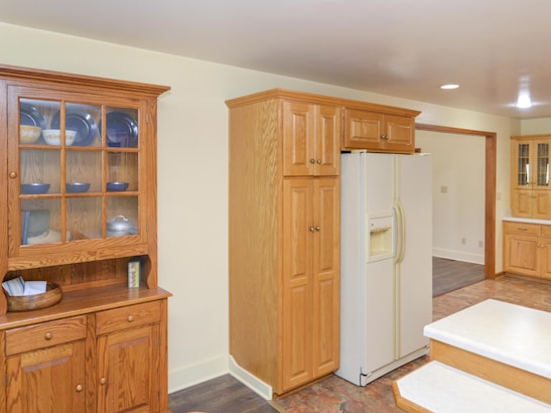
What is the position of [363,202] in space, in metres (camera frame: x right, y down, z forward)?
(0.64, -0.03, 3.19)

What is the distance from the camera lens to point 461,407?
1646 millimetres

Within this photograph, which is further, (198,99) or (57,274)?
(198,99)

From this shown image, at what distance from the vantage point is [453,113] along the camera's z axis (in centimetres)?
539

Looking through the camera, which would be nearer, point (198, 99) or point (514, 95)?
point (198, 99)

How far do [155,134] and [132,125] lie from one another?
140 millimetres

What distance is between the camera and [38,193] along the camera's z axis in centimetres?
235

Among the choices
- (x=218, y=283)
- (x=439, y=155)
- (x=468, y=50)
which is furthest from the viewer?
(x=439, y=155)

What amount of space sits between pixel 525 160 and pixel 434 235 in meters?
2.13

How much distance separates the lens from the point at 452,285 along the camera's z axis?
19.6 ft

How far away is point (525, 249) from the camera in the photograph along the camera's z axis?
616 centimetres

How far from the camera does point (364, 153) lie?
317 centimetres

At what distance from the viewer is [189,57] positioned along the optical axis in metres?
3.14

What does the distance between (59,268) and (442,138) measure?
22.2 ft

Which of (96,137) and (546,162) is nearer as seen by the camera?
(96,137)

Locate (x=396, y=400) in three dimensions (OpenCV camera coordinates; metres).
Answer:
(0.48, 0.77, 1.75)

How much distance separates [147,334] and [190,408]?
0.71 metres

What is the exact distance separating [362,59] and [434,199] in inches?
210

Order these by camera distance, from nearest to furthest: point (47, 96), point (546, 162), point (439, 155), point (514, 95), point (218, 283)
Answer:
point (47, 96)
point (218, 283)
point (514, 95)
point (546, 162)
point (439, 155)

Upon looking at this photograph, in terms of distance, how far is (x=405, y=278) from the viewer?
3518 millimetres

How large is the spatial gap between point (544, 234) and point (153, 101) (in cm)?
558

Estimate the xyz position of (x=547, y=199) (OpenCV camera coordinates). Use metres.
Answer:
(3.82, -0.09, 6.07)

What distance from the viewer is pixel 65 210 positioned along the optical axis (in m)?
2.44
